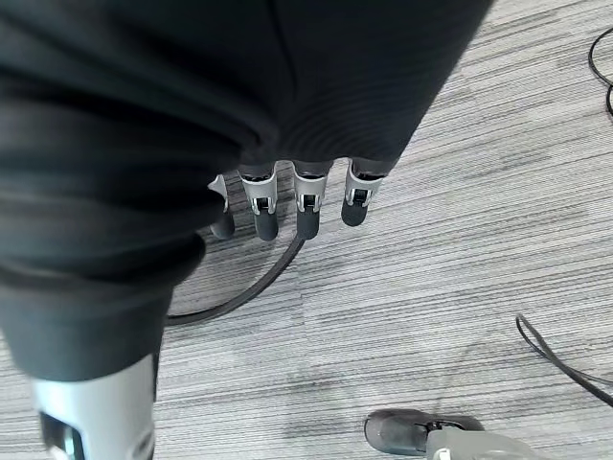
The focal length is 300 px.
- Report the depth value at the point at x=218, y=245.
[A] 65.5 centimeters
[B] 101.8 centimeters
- [A]
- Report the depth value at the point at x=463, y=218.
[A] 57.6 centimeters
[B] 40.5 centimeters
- [A]
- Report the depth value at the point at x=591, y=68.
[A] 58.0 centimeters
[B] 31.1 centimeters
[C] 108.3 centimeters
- [A]
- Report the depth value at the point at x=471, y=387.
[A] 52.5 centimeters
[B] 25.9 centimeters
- [A]
